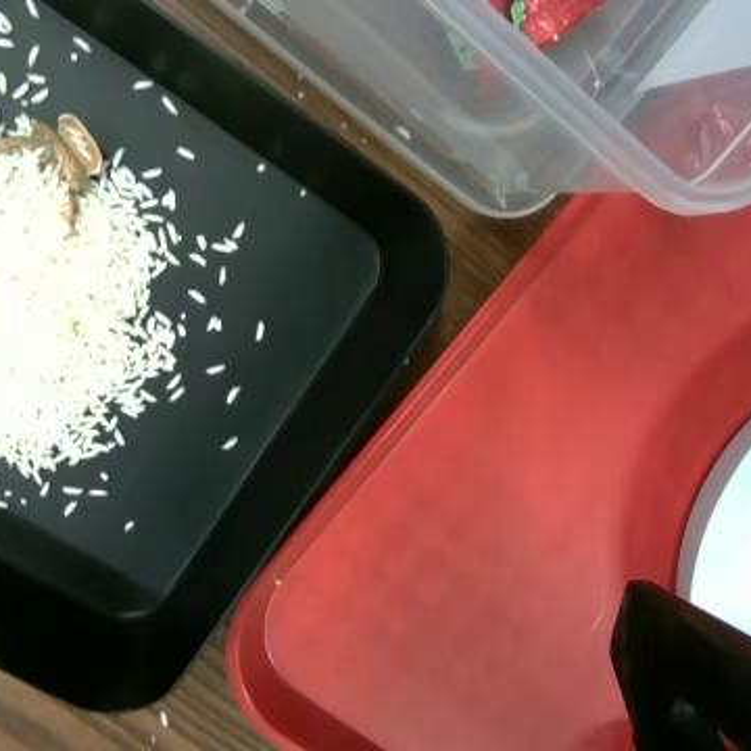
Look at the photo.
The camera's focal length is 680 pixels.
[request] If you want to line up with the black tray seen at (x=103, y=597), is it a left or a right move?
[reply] left
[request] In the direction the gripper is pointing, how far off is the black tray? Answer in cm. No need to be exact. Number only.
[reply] 11
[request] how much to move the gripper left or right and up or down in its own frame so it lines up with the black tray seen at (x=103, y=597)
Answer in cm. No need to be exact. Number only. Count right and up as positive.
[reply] [-7, -11]
